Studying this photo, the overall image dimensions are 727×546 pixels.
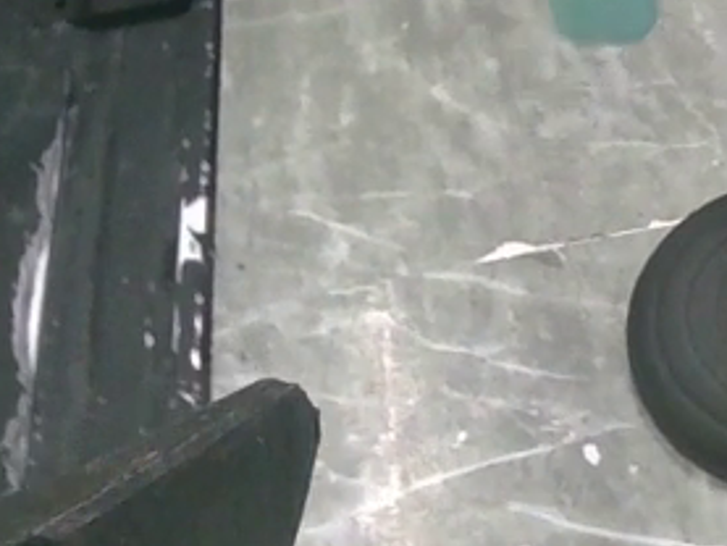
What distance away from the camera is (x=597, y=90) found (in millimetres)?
455

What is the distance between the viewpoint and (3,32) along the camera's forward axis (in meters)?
0.564

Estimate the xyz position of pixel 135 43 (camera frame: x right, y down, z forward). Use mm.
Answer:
(-95, -101, 541)

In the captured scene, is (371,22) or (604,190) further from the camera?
(371,22)

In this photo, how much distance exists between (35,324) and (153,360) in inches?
2.04

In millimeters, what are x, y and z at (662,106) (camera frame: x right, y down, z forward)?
(118, -67, 443)

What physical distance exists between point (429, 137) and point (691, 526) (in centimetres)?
19.3

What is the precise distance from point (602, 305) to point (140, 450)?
0.989 ft

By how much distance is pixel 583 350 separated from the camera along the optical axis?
402 millimetres

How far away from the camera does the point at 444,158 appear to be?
46.2cm

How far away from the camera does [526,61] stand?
475 millimetres

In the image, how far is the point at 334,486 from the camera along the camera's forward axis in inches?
16.04

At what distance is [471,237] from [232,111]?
0.127 m

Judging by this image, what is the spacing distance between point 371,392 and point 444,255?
59 mm

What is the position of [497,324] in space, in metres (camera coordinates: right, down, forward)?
(0.049, 0.019, 0.417)

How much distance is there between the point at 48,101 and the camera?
53.4 cm

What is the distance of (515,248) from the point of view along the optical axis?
43.1 centimetres

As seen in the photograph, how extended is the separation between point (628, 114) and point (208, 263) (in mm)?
173

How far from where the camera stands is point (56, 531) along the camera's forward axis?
10.2cm
